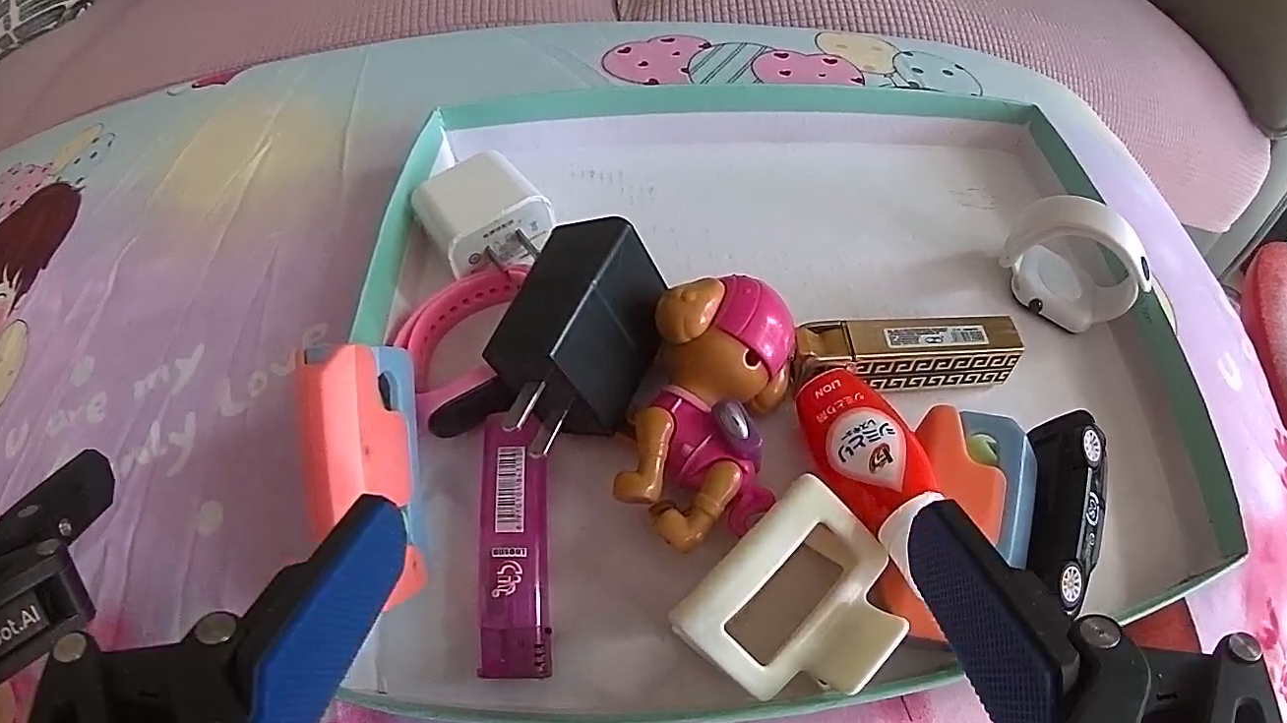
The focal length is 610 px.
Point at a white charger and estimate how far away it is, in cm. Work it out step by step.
Position in the image: (479, 209)
Endpoints: (437, 245), (532, 185)
Span in pixels = sqrt((532 - 437)^2 + (245 - 185)^2) = 112 px
Real span: about 4.0 cm
Depth = focal length * real span / span in pixels = 610 * 4.0 / 112 = 21.8 cm
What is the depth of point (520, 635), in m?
0.145
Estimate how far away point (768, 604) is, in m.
0.154
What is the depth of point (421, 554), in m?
0.160
